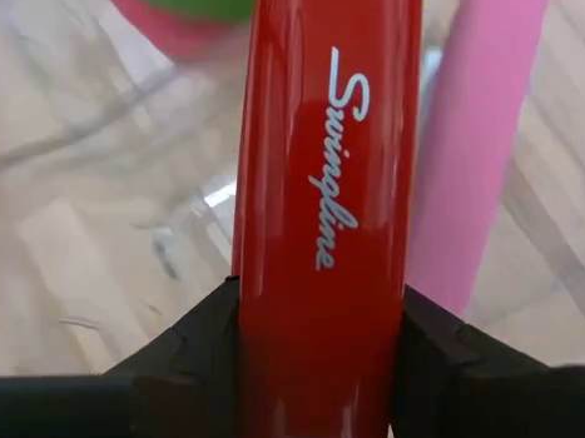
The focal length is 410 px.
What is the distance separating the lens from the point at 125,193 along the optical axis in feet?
0.789

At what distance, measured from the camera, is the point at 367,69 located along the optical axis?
0.227 feet

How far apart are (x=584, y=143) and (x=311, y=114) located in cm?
21.4

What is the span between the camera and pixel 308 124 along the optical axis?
0.070 meters

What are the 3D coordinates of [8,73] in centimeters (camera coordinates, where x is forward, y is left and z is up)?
(24.4, 18.0, 9.2)

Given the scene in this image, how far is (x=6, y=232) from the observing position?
24.7 centimetres

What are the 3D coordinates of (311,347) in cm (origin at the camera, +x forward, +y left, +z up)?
(7.3, -0.3, -2.3)

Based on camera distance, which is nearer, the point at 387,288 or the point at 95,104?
the point at 387,288

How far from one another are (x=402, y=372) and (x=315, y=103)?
5.4 cm

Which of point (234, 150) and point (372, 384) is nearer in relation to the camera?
point (372, 384)

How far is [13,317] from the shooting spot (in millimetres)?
248

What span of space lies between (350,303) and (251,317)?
18 millimetres

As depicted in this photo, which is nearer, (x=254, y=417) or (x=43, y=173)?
(x=254, y=417)

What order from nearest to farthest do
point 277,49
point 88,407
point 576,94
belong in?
point 88,407 < point 277,49 < point 576,94

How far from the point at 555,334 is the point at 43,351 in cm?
30.1

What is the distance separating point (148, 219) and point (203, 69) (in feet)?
0.311

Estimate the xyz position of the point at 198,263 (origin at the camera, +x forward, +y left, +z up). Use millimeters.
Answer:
(238, 56, -26)

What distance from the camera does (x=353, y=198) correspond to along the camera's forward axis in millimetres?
71

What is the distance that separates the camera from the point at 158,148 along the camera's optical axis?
23.9 cm

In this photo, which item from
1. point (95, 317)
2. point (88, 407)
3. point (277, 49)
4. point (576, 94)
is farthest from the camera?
point (95, 317)

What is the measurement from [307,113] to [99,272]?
0.218 meters

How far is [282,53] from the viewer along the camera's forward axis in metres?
0.069

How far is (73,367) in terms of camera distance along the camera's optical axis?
0.245 metres
